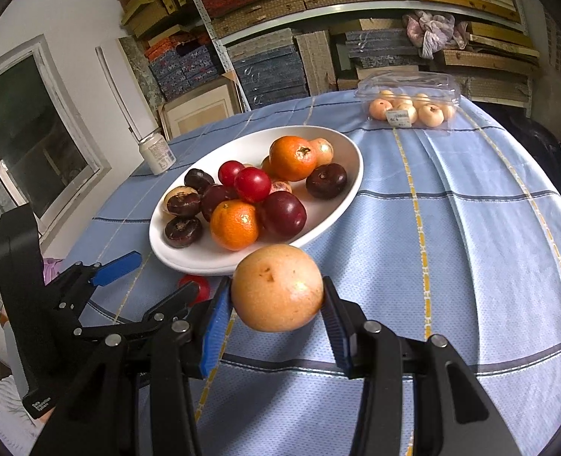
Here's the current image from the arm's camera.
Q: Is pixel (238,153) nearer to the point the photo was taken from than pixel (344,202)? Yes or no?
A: No
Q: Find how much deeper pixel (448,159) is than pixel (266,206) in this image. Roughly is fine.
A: About 3 centimeters
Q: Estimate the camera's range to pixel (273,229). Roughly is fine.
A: About 19 centimeters
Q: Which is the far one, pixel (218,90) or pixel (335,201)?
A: Pixel (218,90)
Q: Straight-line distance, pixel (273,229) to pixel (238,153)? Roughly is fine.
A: About 20 centimeters
